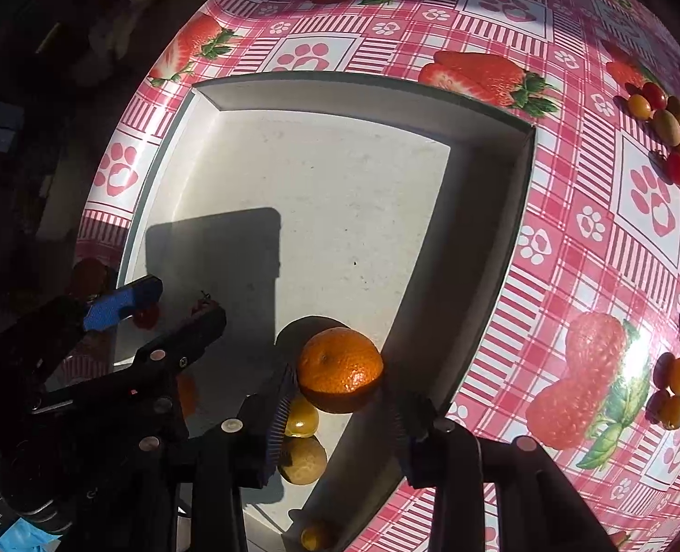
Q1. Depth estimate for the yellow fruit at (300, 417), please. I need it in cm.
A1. About 12.7 centimetres

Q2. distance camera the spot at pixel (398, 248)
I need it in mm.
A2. About 136 millimetres

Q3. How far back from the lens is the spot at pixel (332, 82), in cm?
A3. About 12.4 centimetres

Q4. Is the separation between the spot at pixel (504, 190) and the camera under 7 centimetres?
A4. No

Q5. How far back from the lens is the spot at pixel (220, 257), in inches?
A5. About 6.7 inches

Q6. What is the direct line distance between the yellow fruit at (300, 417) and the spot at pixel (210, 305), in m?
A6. About 0.073 metres

